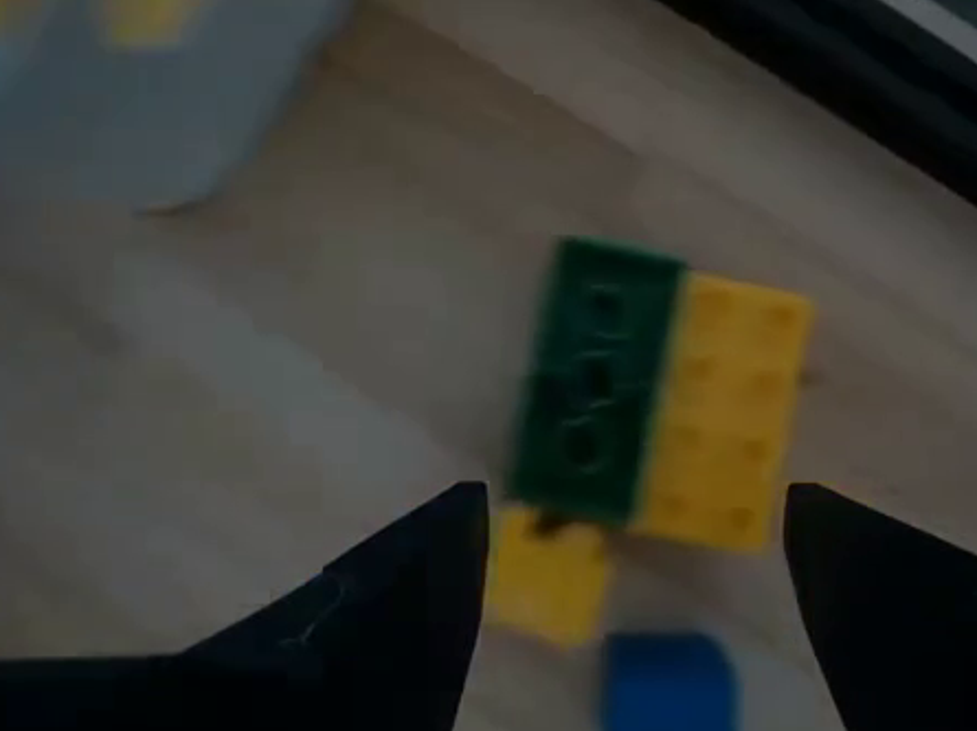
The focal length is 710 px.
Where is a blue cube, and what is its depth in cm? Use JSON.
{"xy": [668, 681], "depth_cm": 16.2}
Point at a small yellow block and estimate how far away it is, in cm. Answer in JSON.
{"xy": [549, 580], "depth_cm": 16.1}
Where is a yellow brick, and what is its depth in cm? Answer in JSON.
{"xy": [743, 413], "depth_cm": 17.0}
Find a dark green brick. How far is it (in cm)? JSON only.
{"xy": [596, 385], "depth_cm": 17.1}
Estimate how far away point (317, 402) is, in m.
0.194
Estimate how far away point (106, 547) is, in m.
0.194
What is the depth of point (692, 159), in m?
0.195
